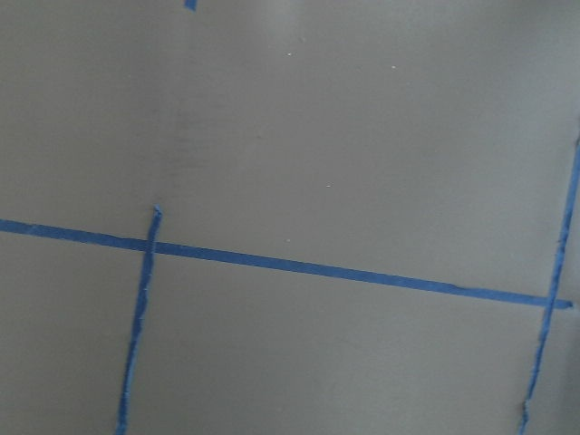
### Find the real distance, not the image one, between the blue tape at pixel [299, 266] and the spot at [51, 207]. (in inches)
That's roughly 8.6in.

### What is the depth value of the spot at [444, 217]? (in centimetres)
The spot at [444, 217] sits about 40.8cm away.

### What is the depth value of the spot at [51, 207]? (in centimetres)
That's 35.5cm.

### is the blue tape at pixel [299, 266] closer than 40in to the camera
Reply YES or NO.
YES.

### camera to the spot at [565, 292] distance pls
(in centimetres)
Close to 43.4cm.

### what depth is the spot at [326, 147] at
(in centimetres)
Close to 38.5cm.

